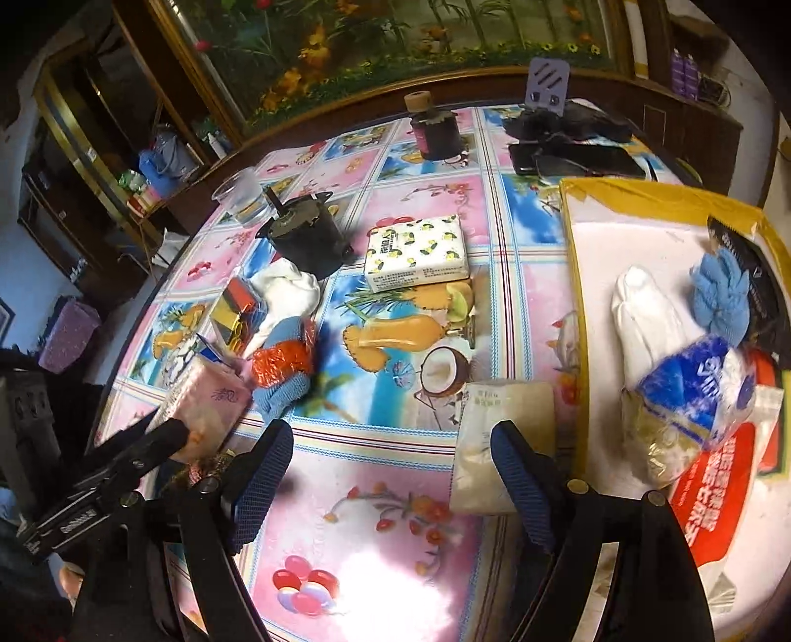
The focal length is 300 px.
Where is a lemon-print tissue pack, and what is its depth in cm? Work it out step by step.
Position in the image: (418, 252)
Endpoints: (364, 260), (465, 246)
Apparent size = √((465 - 364)² + (260 - 246)²) = 102 px
Real size ≈ 7.5 cm
Distance from the camera = focal length × real size / apparent size = 300 × 7.5 / 102 = 22.1 cm
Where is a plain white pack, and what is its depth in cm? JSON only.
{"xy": [479, 469], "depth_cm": 12.8}
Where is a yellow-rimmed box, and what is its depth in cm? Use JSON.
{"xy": [597, 308], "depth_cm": 16.3}
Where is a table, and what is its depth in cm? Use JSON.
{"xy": [396, 519], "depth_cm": 14.3}
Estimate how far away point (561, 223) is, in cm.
21.7
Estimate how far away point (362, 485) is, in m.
0.159
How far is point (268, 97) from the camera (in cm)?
99.5
